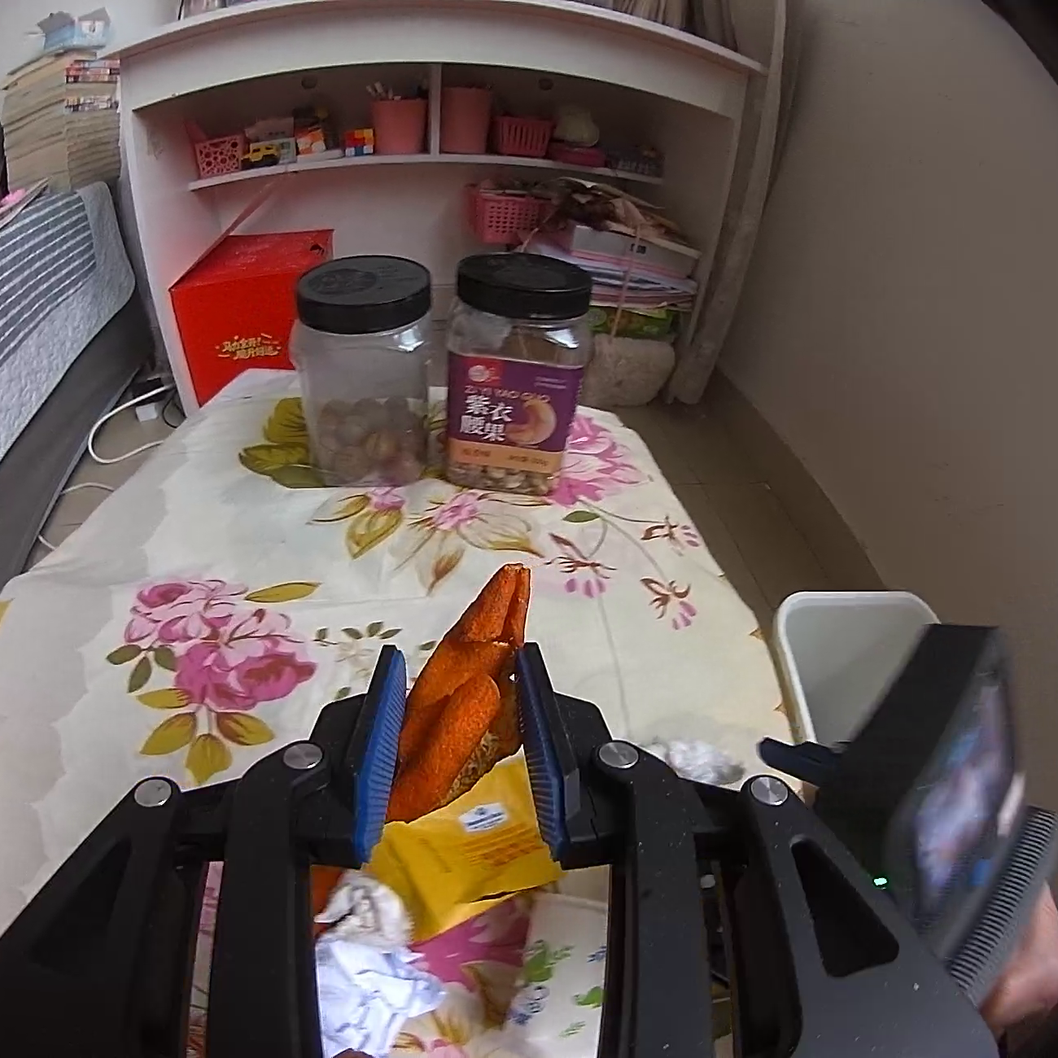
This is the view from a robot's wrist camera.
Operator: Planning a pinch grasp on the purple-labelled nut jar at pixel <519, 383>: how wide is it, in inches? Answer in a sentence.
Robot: The purple-labelled nut jar at pixel <519, 383> is approximately 3.6 in in width.
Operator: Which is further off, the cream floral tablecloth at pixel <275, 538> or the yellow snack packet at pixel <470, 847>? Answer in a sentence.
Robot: Depth comparison of the cream floral tablecloth at pixel <275, 538> and the yellow snack packet at pixel <470, 847>: the farther is the cream floral tablecloth.
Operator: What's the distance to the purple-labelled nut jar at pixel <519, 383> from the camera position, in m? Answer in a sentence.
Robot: The depth of the purple-labelled nut jar at pixel <519, 383> is 0.321 m.
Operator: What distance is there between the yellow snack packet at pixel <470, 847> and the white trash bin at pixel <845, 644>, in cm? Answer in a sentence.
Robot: As the crow flies, the yellow snack packet at pixel <470, 847> to the white trash bin at pixel <845, 644> is 41.0 cm.
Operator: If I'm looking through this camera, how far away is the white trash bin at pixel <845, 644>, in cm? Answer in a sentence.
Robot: The white trash bin at pixel <845, 644> sits 37.2 cm from the camera.
